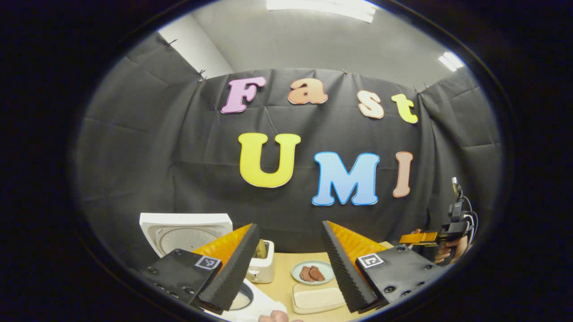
Q: Along the viewing direction, how far away is the open rice cooker at column 186, row 230 (cm)? Leave out the unit.
A: 25.1
Q: What distance separates the toaster at column 262, row 264 from the camera (cm)? Leave out the unit.
A: 41.0
Q: Estimate the real-world distance between the spot at column 383, row 125 and the toaster at column 262, row 264. Use cm. Leave out the unit.
A: 98.7
Q: Taking 70 centimetres as the threshold, is the spot at column 226, row 82 beyond it from the camera?
A: Yep.
